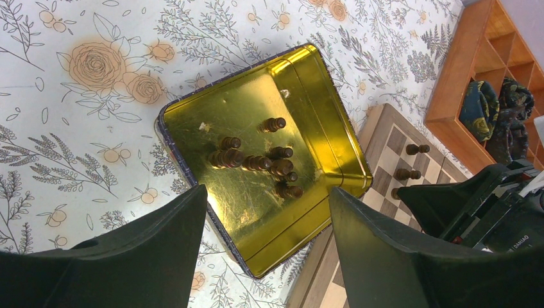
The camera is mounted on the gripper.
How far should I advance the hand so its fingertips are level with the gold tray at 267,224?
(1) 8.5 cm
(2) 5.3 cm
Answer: 2
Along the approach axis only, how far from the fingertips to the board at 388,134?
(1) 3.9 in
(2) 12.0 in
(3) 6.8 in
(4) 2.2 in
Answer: 3
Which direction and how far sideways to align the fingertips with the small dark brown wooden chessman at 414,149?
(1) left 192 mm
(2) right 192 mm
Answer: 2
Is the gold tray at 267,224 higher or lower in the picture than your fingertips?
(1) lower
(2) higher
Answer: 1
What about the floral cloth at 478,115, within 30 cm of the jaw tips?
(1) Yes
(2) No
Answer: 2
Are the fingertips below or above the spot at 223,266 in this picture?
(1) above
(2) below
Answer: 1
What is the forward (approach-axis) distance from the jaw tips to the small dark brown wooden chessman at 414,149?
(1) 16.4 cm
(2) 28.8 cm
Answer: 1
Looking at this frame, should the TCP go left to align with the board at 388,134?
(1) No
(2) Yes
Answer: 1
